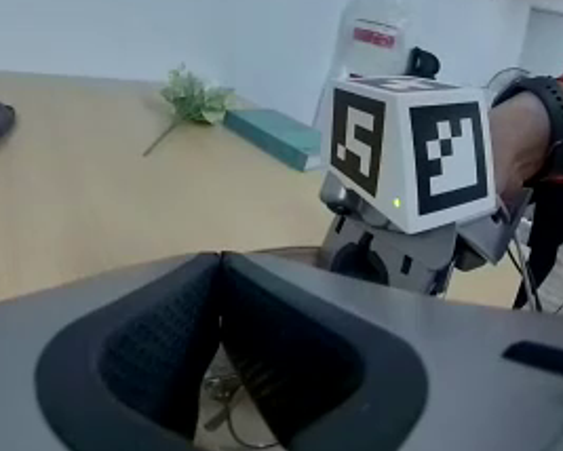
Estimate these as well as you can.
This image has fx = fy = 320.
Distance between the spot at <81, 62> and the spot at <294, 97> please
Give it in inches. Answer in a sentence.

The Euclidean distance from the spot at <81, 62> to the spot at <294, 97> measures 41.1in.

Work out how far the spot at <136, 15> is from the camera's viewpoint. Give it in inches. Answer in a sentence.

The distance between the lens and the spot at <136, 15> is 31.2in.

i need the depth for the spot at <43, 237>
Give it in inches. Answer in a sentence.

In this image, the depth of the spot at <43, 237> is roughly 11.0in.

How far back from the lens is the spot at <418, 97>, in inches? Answer in a sentence.

The distance from the camera to the spot at <418, 97> comes out to 5.8in.

From the viewpoint of this shot, is the spot at <294, 97> under 35in away? True or false?

False

